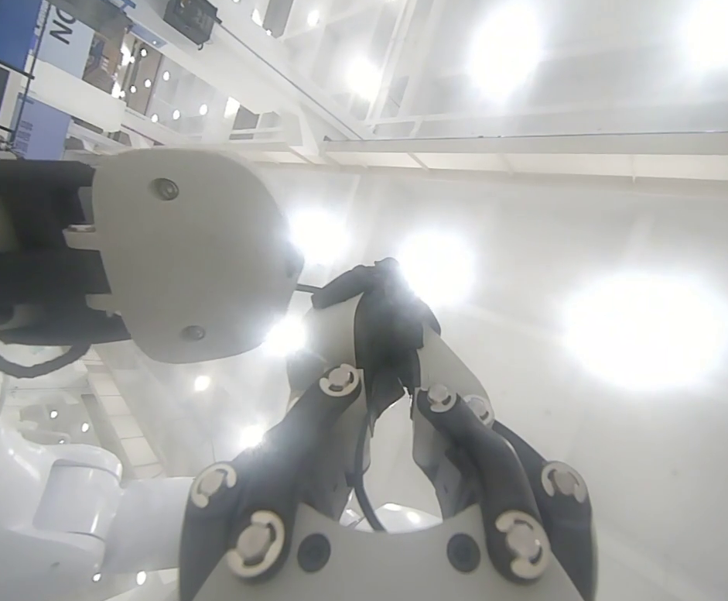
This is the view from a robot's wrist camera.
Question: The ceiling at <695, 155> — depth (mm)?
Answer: The camera sees the ceiling at <695, 155> at a depth of 3175 mm.

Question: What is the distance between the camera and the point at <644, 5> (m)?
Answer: The distance from the camera to the point at <644, 5> is 3.335 m.

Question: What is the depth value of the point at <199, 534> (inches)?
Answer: The z-distance from the camera to the point at <199, 534> is 2.7 in.

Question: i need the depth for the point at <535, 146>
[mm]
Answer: The range from the camera to the point at <535, 146> is 3866 mm.

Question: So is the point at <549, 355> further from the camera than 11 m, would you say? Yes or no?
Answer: No.

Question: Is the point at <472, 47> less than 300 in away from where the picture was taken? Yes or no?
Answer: Yes.

